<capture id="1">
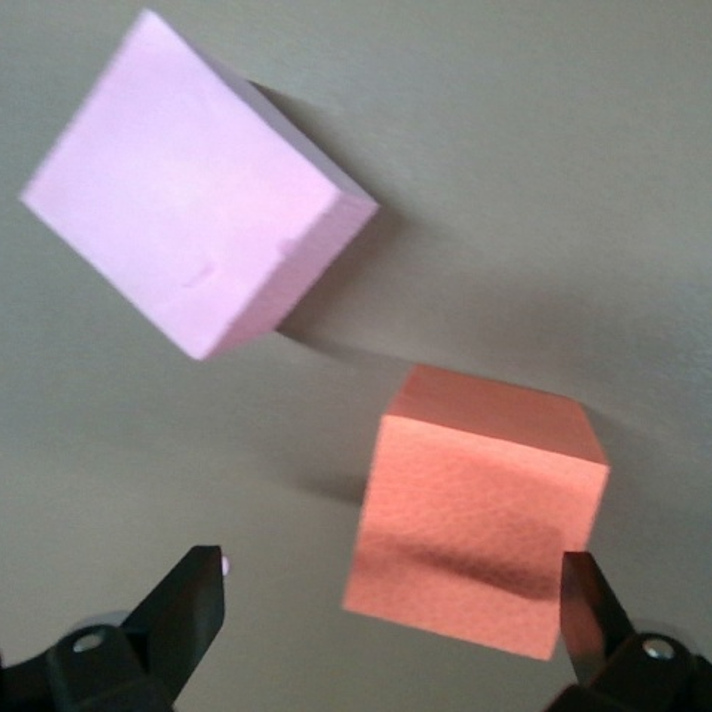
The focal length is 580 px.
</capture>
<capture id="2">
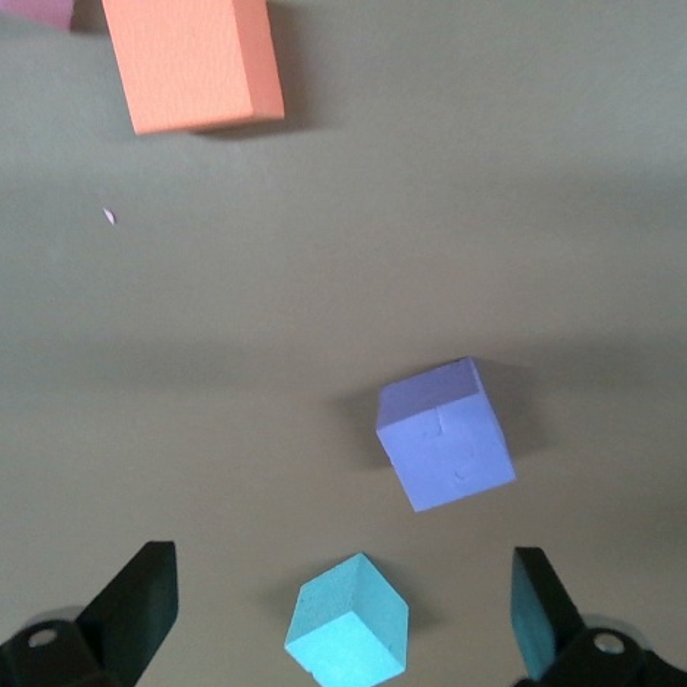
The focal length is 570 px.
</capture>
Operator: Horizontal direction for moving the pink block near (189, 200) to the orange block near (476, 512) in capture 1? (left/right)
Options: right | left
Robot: right
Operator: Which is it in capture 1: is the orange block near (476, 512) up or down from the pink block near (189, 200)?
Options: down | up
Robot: down
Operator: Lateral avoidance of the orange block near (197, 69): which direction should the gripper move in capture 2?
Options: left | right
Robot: right
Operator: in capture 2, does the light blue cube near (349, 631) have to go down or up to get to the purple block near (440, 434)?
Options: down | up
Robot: up
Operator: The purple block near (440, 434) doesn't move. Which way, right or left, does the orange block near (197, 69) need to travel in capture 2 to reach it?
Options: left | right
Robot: right
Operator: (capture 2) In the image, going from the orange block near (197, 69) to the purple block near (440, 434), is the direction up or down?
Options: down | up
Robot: down
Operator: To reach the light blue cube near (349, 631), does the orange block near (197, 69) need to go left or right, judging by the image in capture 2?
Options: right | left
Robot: right
